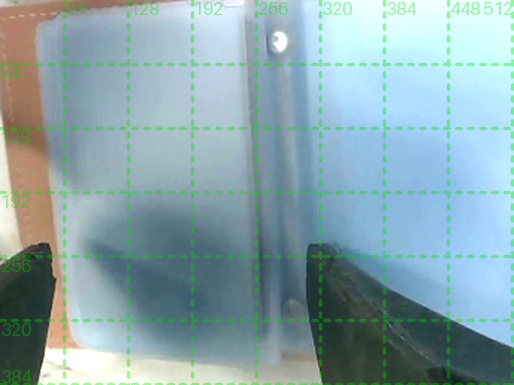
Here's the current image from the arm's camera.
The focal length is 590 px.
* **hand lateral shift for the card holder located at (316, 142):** Right 3 centimetres.
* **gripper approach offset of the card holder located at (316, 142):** 2 centimetres.
